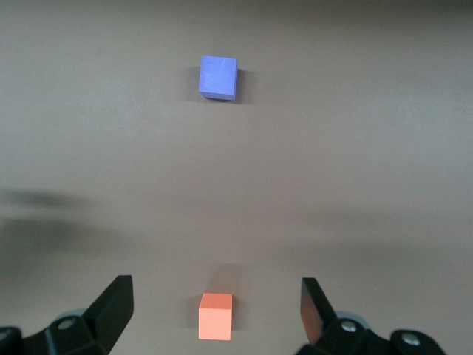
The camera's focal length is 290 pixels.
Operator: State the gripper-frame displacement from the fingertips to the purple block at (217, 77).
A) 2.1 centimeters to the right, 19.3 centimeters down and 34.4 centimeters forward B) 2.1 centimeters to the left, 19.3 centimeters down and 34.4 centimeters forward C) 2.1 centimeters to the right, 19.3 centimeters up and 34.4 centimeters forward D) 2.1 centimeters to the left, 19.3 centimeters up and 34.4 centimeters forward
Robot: D
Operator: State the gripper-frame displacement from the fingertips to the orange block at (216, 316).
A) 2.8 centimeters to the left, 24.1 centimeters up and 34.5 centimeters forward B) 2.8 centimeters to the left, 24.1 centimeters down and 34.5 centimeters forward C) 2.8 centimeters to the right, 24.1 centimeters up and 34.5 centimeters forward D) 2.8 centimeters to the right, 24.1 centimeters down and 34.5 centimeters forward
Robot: B
